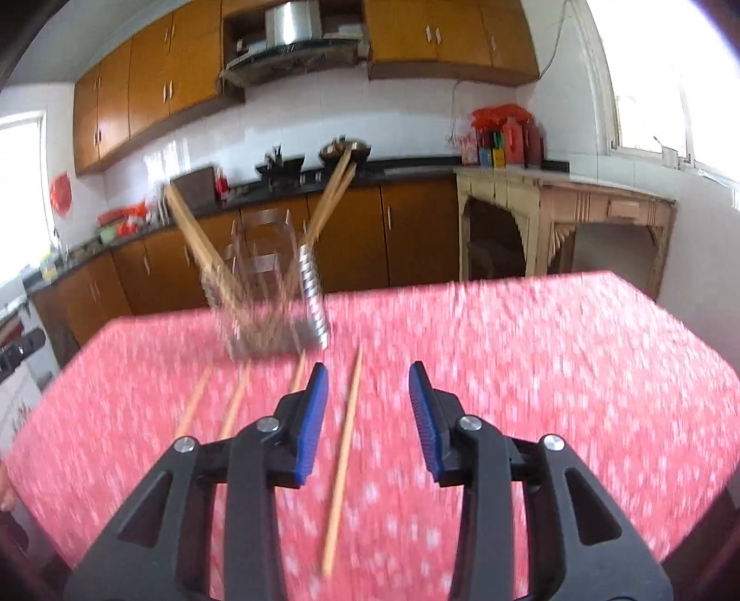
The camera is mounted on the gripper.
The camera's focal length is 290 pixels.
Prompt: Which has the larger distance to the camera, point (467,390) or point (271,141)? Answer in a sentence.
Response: The more distant is point (271,141).

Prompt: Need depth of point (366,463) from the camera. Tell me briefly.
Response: Somewhere near 0.21 m.

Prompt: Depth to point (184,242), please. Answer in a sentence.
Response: The camera is 1.38 m from point (184,242).

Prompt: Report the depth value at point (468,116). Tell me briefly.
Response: Looks like 1.62 m.

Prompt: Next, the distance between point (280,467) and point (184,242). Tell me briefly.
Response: Looks like 1.73 m.

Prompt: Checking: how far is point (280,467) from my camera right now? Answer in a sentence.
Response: I'd estimate 0.06 m.

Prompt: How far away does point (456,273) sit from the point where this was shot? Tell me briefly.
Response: 1.58 m.

